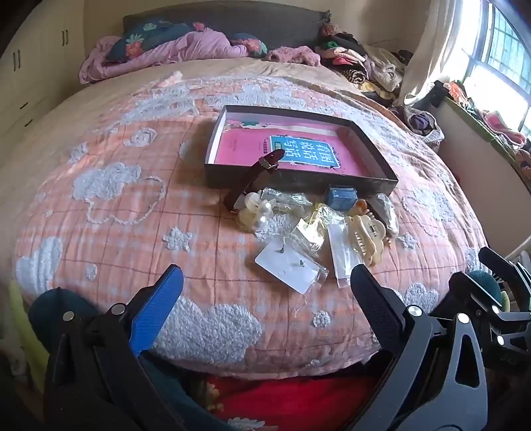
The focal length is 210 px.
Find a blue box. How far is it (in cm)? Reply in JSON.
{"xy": [340, 197], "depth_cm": 26.4}
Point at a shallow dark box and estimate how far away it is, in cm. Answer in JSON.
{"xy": [298, 184], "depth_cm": 27.8}
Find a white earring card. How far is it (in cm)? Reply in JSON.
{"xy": [285, 267], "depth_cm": 21.0}
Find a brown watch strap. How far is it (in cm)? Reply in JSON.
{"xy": [253, 174], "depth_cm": 22.6}
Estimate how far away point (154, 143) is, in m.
0.338
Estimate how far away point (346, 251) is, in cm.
22.1
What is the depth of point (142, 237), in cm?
21.4
